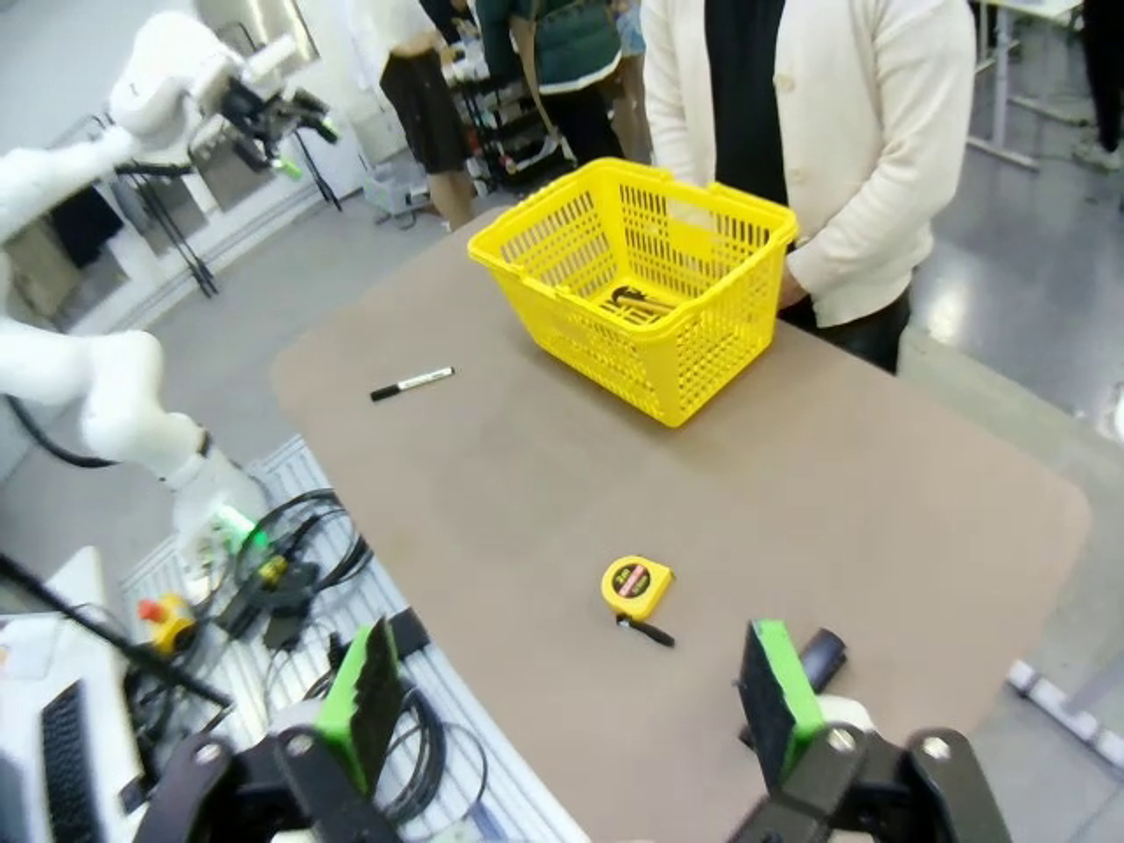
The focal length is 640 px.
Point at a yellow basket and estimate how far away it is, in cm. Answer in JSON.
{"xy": [641, 276], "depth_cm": 93.1}
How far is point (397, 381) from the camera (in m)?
0.957
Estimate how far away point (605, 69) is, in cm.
202.2
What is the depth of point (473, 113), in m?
3.146
